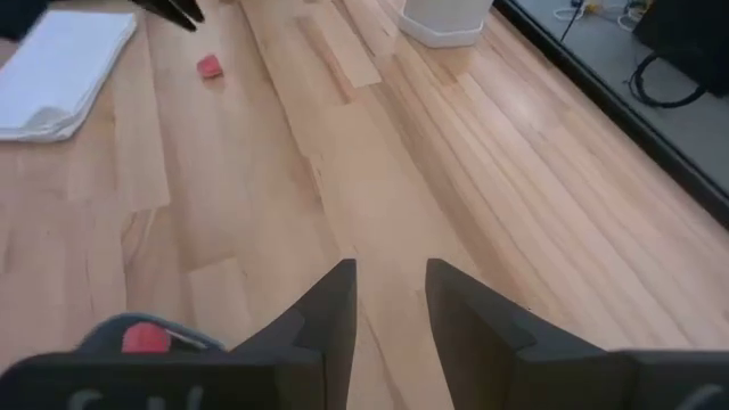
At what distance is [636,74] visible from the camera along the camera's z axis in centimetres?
183.9

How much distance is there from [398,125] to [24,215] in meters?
0.389

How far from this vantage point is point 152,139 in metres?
0.407

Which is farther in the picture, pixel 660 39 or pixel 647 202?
pixel 660 39

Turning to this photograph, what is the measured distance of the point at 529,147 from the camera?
0.434m

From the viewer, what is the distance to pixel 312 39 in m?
0.525

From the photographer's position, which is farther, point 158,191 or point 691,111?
point 691,111

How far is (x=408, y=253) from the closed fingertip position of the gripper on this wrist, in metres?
0.244

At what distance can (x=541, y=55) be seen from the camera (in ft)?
1.762

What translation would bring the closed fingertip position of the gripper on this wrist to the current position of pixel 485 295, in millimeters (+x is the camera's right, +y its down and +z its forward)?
(16, 1, -29)

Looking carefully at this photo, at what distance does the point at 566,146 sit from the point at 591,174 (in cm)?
4.5

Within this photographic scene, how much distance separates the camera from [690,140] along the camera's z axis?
1.620 m

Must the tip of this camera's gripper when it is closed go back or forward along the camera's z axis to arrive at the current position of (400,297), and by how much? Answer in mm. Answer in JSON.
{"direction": "forward", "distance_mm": 216}

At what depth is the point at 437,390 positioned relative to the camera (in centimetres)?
28.6

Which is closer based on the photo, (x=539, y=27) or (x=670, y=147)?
(x=670, y=147)

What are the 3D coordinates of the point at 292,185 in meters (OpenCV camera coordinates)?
(-0.072, -0.022, 0.384)

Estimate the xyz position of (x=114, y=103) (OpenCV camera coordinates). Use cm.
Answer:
(-29.3, -12.2, 43.4)

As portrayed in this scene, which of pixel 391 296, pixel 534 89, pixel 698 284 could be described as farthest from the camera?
pixel 534 89

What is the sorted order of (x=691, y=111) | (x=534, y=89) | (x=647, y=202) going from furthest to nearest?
(x=691, y=111), (x=534, y=89), (x=647, y=202)

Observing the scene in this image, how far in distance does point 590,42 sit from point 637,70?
0.313 m

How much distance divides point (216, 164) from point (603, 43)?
7.803ft

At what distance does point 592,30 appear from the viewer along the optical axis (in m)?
2.108

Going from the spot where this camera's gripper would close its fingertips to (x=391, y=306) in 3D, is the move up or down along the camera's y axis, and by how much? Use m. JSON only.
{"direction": "down", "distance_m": 0.069}

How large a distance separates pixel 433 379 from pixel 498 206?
187 mm

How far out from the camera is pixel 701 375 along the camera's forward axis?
35 millimetres

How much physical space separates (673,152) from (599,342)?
0.858 ft

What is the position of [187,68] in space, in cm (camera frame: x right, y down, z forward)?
(-22.6, -17.8, 47.5)
